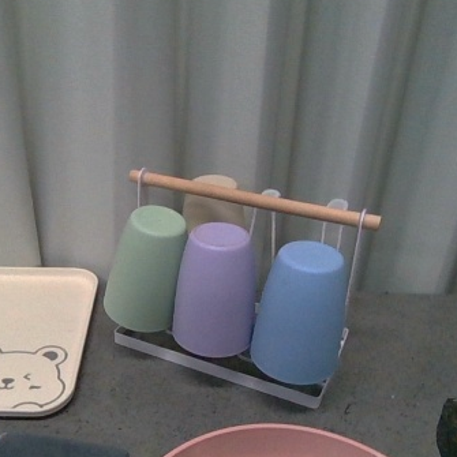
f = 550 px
need to line the fingers up with the cup rack @ (x=254, y=199), which way, left or right? Return JSON. -> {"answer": "right"}
